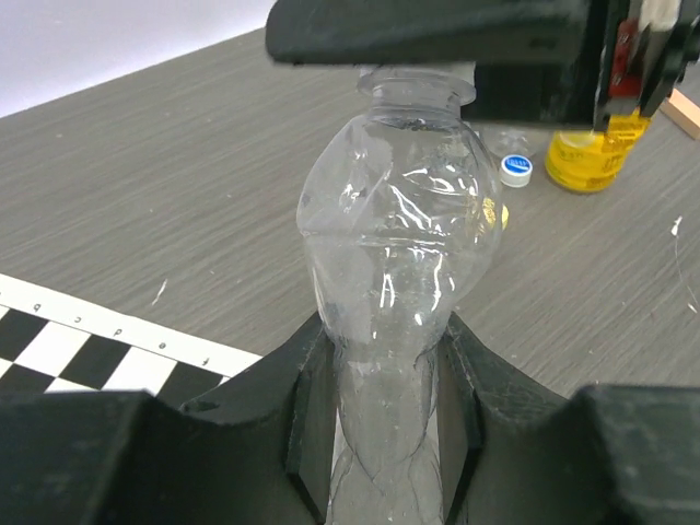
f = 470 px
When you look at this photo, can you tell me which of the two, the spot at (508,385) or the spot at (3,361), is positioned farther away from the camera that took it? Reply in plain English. The spot at (3,361), it's more distant.
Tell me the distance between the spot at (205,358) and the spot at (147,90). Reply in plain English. Around 369 mm, point to point.
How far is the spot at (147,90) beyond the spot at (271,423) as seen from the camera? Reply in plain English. Something like 499 mm.
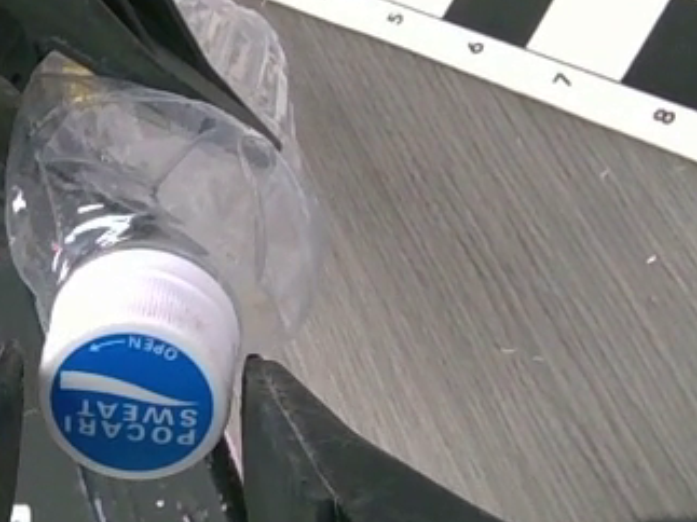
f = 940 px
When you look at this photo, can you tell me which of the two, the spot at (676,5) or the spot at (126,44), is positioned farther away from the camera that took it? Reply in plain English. The spot at (676,5), it's more distant.
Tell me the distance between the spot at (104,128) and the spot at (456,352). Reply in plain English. Around 215 mm, point to point.
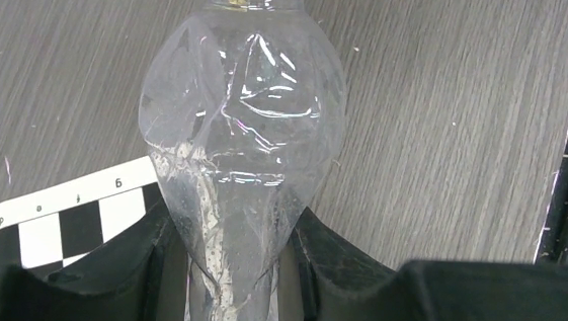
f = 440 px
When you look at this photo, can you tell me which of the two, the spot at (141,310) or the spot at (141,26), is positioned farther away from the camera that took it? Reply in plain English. The spot at (141,26), it's more distant.
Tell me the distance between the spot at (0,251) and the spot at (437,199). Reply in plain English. Around 323 mm, point to point.
